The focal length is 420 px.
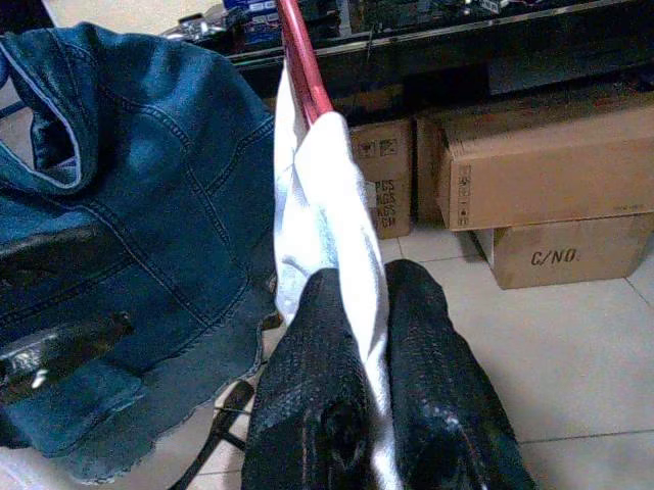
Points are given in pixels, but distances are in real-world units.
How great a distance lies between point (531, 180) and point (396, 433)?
35.36 inches

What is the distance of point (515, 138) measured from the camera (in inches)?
32.82

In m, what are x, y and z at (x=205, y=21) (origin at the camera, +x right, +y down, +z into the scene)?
(-0.233, -0.429, 0.802)

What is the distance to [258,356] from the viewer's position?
0.467 meters

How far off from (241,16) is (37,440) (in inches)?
33.79

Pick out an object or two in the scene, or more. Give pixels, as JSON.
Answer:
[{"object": "cloth", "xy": [322, 194]}]

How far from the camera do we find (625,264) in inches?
38.41

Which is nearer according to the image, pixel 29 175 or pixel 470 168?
pixel 29 175

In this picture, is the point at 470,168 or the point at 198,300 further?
the point at 470,168

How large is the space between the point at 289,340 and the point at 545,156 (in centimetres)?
88.9

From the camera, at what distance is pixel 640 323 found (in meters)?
0.908

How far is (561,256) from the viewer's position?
95.8cm

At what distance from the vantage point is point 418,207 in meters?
1.195

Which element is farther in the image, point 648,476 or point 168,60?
point 648,476

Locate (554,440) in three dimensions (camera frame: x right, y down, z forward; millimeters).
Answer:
(434, 378, 778)

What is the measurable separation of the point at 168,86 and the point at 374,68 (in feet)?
1.459

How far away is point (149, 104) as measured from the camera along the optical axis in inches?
11.85

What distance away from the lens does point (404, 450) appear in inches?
2.30
